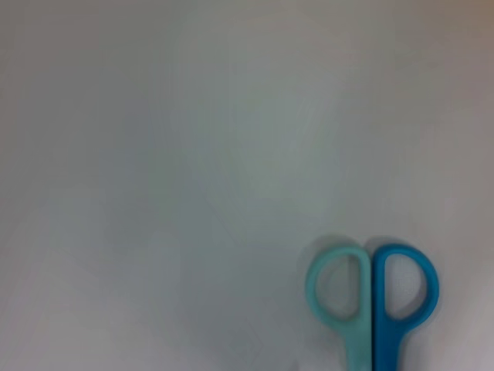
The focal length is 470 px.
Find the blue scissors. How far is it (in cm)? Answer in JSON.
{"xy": [373, 335], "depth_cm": 19.0}
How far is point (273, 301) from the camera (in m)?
0.195
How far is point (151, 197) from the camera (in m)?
0.199
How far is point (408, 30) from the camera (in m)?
0.194
